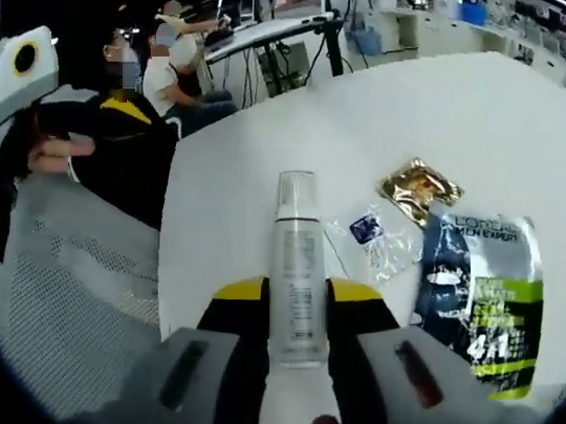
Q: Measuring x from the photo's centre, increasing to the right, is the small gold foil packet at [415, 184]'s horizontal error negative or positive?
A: Positive.
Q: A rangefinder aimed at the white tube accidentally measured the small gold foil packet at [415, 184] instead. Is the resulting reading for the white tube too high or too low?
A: Too high.
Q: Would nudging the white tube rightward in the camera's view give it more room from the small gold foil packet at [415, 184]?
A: No.
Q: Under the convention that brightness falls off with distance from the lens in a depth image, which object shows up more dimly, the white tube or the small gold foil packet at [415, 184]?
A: The small gold foil packet.
